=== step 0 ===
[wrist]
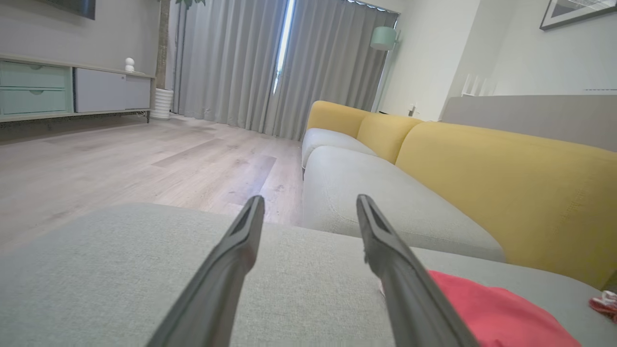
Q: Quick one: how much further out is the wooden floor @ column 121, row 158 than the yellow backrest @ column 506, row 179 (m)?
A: roughly 0.69 metres
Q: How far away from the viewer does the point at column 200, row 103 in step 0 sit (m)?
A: roughly 3.47 metres
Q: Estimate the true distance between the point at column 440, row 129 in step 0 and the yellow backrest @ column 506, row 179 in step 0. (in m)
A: roughly 0.59 metres
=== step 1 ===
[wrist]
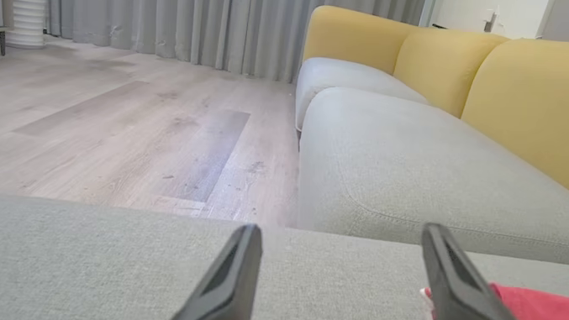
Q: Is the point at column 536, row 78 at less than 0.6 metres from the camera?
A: no
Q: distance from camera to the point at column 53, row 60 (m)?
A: roughly 2.70 metres
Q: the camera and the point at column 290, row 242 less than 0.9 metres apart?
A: yes
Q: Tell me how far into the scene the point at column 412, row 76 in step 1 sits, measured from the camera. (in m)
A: roughly 2.28 metres
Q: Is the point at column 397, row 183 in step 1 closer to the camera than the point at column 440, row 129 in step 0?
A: yes
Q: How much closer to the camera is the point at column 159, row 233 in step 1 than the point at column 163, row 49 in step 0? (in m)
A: 2.28 metres
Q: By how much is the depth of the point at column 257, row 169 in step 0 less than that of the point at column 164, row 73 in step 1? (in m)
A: 1.10 metres
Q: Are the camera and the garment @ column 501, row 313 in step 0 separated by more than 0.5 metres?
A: no
